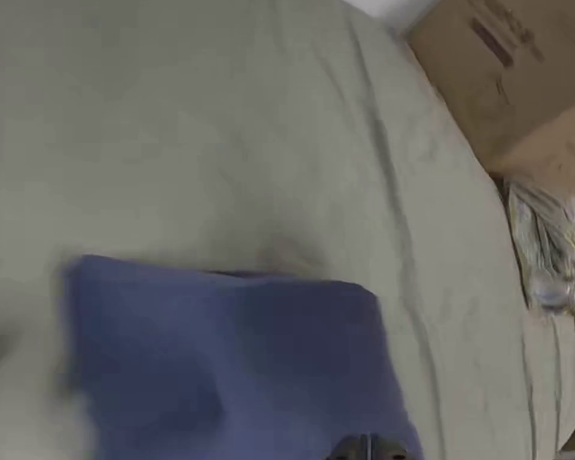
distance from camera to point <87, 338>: 16.4 centimeters
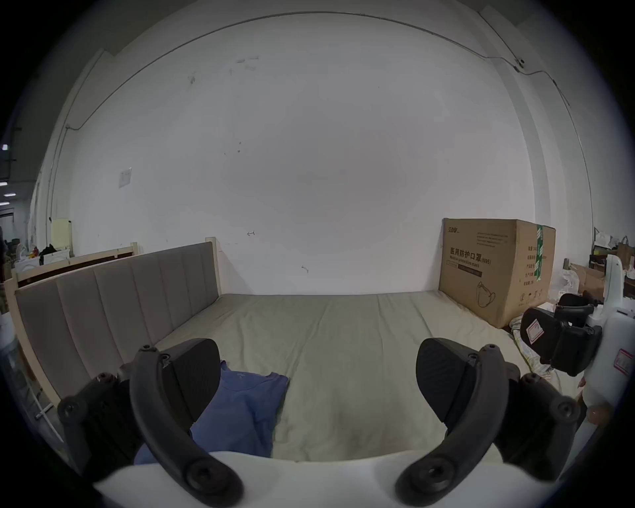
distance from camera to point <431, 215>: 107.1 centimeters
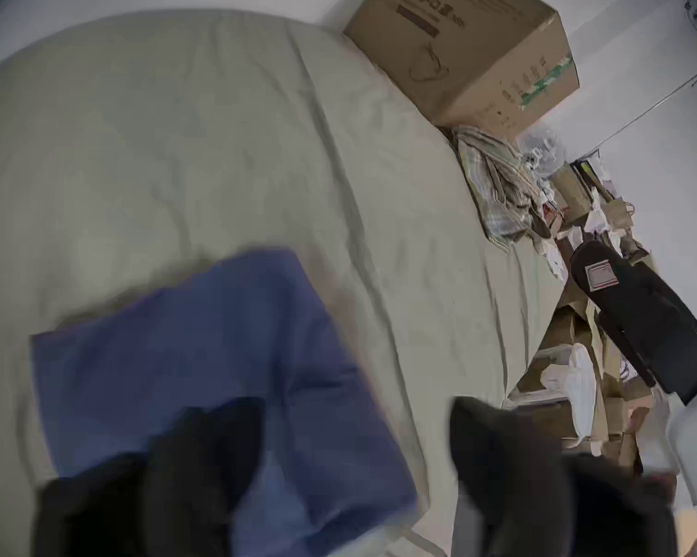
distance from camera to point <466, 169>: 54.4 centimeters
